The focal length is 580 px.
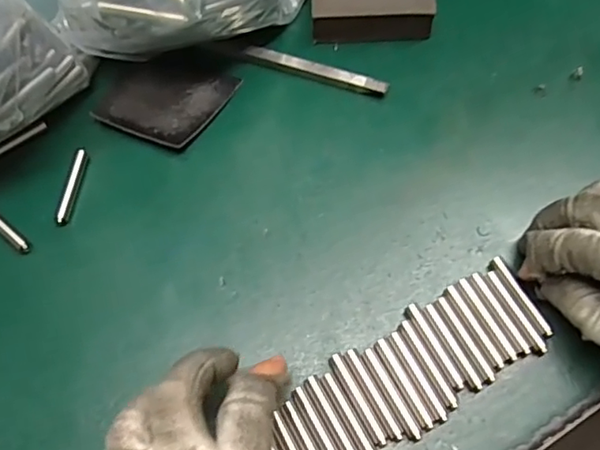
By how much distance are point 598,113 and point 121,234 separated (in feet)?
0.998

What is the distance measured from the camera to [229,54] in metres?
0.391

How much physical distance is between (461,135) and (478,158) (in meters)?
0.019

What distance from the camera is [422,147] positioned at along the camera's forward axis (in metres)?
0.354

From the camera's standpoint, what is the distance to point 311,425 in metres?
0.284

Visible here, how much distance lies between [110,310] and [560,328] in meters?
0.241

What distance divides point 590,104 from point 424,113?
107mm

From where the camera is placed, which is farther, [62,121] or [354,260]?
[62,121]

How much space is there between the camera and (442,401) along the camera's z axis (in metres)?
0.285

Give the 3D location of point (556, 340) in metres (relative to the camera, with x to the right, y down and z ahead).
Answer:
(0.132, 0.060, 0.296)

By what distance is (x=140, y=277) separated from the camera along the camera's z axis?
0.330 metres

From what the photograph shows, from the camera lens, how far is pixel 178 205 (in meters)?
0.348

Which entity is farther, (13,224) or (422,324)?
(13,224)

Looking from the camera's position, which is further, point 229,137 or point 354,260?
point 229,137

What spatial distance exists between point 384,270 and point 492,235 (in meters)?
0.066

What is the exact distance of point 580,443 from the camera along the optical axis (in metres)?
1.022

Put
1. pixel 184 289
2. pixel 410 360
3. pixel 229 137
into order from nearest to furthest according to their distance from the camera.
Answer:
1. pixel 410 360
2. pixel 184 289
3. pixel 229 137

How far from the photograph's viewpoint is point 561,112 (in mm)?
362

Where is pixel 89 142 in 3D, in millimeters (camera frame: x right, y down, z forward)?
(-131, -52, 364)

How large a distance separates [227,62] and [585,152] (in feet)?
0.777

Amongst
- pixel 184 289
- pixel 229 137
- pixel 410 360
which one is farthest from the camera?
pixel 229 137

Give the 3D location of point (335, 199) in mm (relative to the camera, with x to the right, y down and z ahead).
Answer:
(21, -16, 346)

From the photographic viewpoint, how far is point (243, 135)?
0.367 metres
